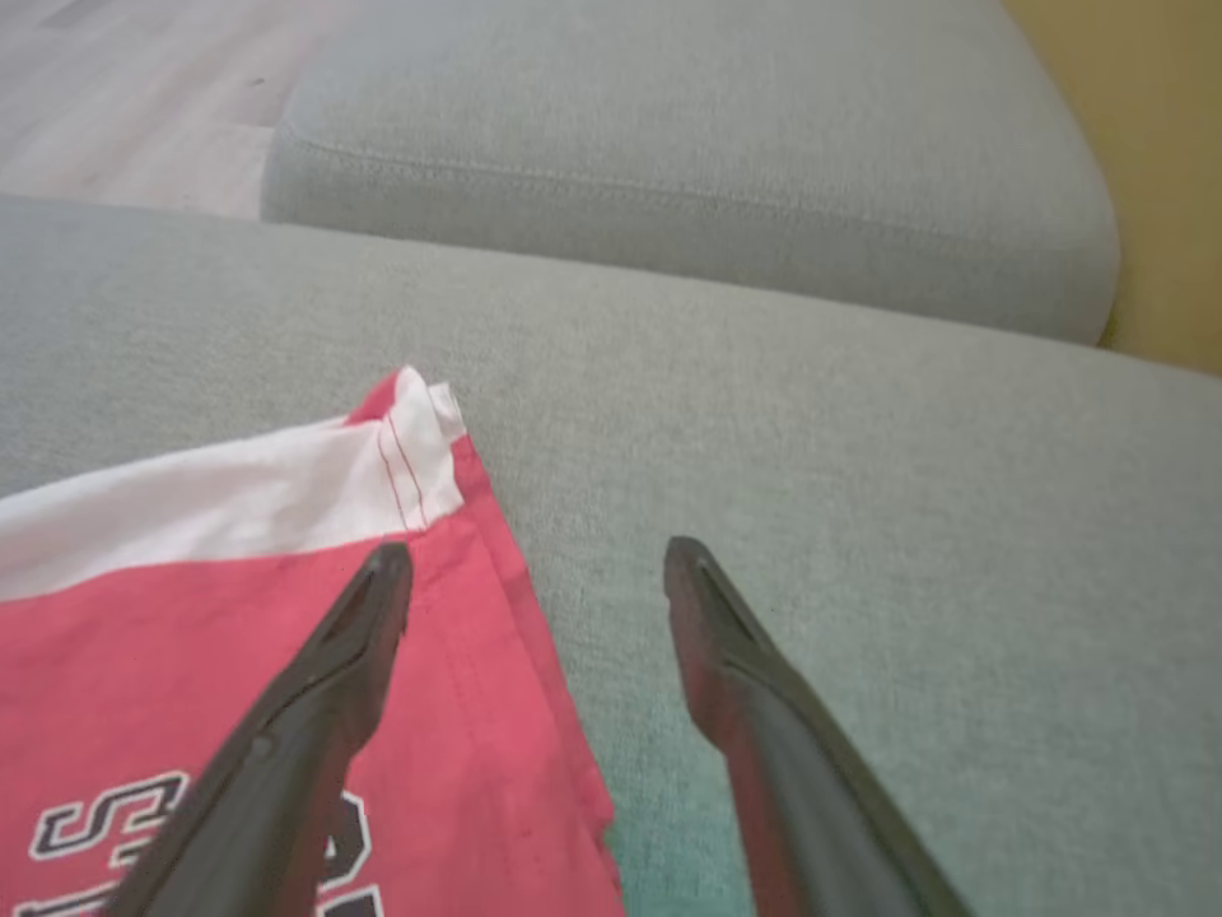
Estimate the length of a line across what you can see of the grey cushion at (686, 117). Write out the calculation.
Physical size: about 50.3 cm
Endpoints: (313, 62), (1101, 180)
Size in pixels = sqrt((1101 - 313)^2 + (180 - 62)^2) = 797 px
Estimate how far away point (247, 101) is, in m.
1.061
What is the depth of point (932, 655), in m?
0.158
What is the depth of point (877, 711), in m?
0.149
